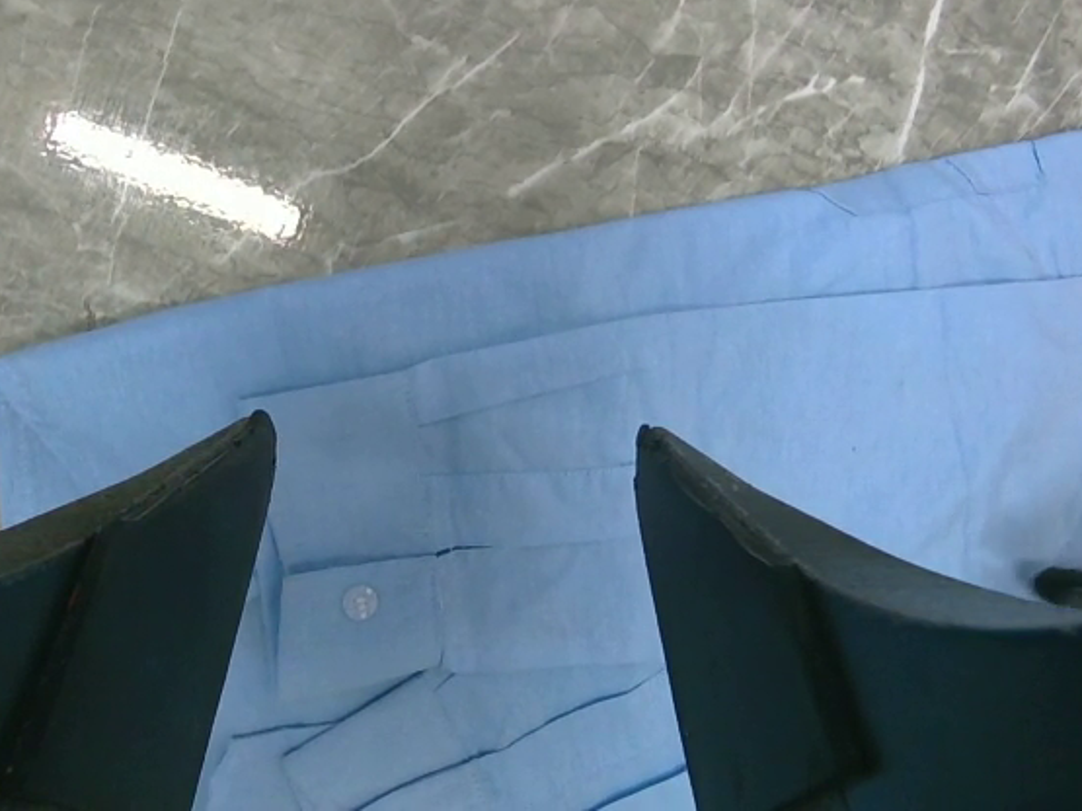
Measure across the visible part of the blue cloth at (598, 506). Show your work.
True span ≈ 16.9 cm
Endpoints: (535, 240), (635, 662)
Apparent span = √((635 - 535)² + (662 - 240)²) = 434 px
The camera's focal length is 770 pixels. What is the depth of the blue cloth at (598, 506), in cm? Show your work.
Depth = focal length · true span / apparent span = 770 · 16.9 / 434 = 30.0 cm
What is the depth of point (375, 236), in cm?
26.4
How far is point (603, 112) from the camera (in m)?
0.29
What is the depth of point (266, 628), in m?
0.26
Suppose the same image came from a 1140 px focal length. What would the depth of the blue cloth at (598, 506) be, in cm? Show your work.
Depth = focal length · true span / apparent span = 1140 · 16.9 / 434 = 44.4 cm
